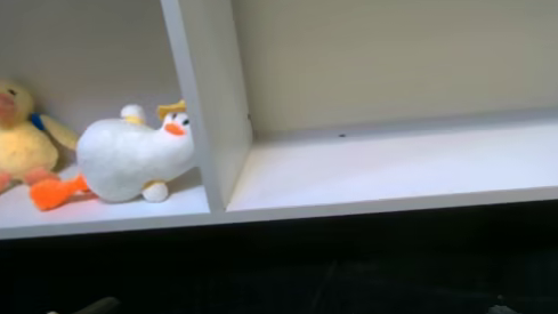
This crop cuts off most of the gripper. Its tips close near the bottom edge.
Are the gripper fingertips closer than 90 centimeters to the yellow plush duck? Format: JSON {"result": true}
